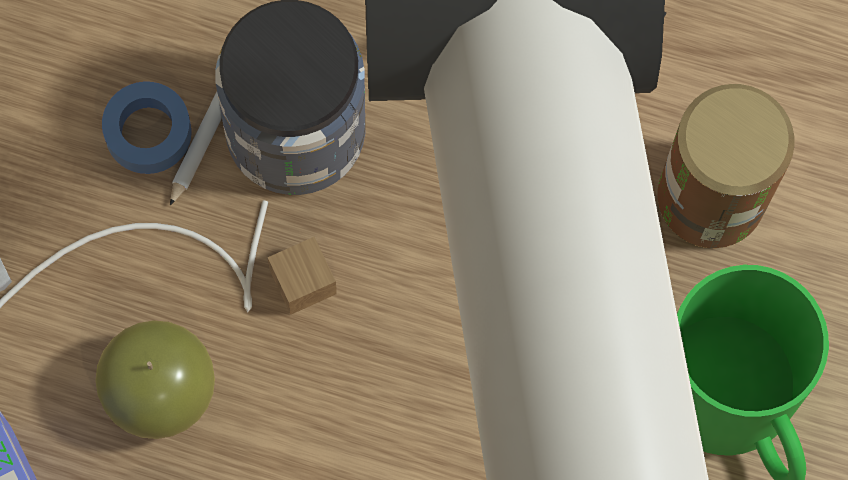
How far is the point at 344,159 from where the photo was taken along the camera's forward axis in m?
1.557

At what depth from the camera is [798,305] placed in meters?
1.482

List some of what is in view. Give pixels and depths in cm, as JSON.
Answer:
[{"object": "mug", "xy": [752, 361], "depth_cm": 156.3}, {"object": "jar", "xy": [292, 97], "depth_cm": 147.6}]

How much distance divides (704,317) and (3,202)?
0.428m

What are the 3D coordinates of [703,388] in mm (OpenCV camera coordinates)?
(166, 88, 1558)

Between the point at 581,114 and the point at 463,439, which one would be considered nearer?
the point at 581,114

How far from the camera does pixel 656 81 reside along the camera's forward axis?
105.5 centimetres

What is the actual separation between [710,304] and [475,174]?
1.797 feet

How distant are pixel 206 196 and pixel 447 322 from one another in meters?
0.166

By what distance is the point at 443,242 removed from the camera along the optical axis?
158.3 centimetres

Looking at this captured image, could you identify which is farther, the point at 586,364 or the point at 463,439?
the point at 463,439

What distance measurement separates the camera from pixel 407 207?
5.213ft

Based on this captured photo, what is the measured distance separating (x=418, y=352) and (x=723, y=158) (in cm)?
22.5

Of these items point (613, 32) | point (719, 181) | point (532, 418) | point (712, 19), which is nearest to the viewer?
point (532, 418)

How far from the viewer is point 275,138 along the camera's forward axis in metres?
1.487

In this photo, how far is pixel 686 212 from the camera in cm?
153.4

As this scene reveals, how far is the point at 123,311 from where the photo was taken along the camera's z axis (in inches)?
61.77

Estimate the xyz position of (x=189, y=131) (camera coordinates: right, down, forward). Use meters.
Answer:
(-0.142, -0.066, 1.586)
